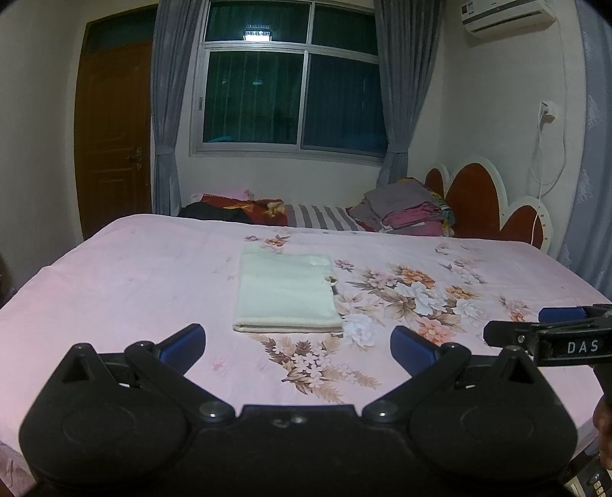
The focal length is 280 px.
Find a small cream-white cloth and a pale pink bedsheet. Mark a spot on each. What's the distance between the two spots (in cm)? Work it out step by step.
Small cream-white cloth: pixel (285, 294), depth: about 50.6 cm
Pale pink bedsheet: pixel (147, 276), depth: about 54.3 cm
Difference across the image: about 30.0 cm
Depth difference = 54.3 - 50.6 = 3.7 cm
Straight-line distance = sqrt(difference across the image^2 + depth difference^2) = sqrt(30.0^2 + 3.7^2) = 30.2 cm
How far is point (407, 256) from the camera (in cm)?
79.9
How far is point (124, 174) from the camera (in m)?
2.016
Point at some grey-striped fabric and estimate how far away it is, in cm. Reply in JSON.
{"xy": [300, 216], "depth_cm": 201.4}
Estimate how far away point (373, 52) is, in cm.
189.8
